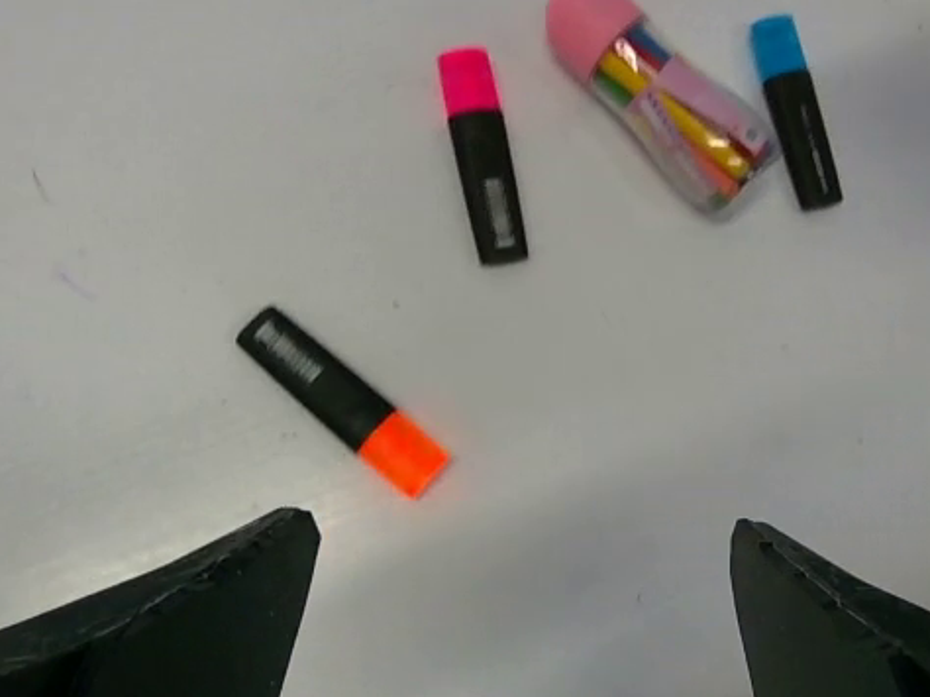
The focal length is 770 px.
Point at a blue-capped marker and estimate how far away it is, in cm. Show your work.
Pixel: (774, 36)
Edges: (767, 18), (824, 207)
Size in pixels = √((824 − 767)² + (207 − 18)²) = 197 px
True size ≈ 10.6 cm
Distance = focal length × true size ÷ size in pixels = 770 × 10.6 ÷ 197 = 41.4 cm
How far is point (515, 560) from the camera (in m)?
0.353
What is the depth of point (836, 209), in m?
0.416
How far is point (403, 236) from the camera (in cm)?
36.3
